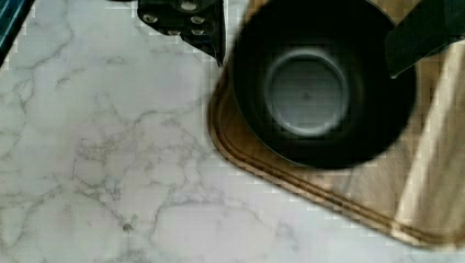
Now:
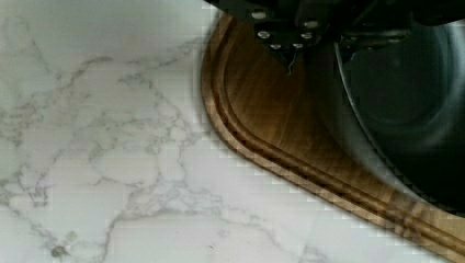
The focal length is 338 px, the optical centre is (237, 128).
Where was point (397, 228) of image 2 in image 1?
[335, 207]
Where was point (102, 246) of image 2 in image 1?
[152, 223]
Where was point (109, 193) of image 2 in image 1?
[156, 191]
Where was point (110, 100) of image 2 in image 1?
[155, 135]
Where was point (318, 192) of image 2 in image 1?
[282, 184]
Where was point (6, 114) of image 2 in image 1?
[97, 147]
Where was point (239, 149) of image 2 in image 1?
[232, 160]
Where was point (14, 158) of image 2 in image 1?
[102, 172]
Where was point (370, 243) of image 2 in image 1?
[322, 219]
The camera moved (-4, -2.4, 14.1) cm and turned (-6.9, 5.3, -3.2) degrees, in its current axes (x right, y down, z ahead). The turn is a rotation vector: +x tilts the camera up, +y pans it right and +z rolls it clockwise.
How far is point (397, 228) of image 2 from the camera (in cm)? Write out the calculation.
Match in image 1: (335, 207)
Lens distortion: small
Without the rotation = (335, 207) rotated by (6.9, -5.3, 3.2) degrees = (297, 168)
Shift in x = 297 - 397 = -100 px
Pixels from centre = 297 - 237 = 60 px
Depth = (focal length * move right - pixels from centre * move ahead) / shift = (338 * (-4) - 60 * 14.1) / (-100) = (-1352 - 846) / (-100) = -2198 / (-100) = 22.0 cm
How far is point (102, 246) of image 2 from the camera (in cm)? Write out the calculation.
Match in image 1: (152, 223)
Lens distortion: small
Without the rotation = (152, 223) rotated by (6.9, -5.3, 3.2) degrees = (116, 177)
Shift in y = 177 - 246 = -69 px
Pixels from centre = 177 - 128 = 49 px
Depth = (focal length * move down - pixels from centre * move ahead) / shift = (338 * (-2.4) - 49 * 14.1) / (-69) = (-811.2 - 690.9) / (-69) = -1502.1 / (-69) = 21.8 cm
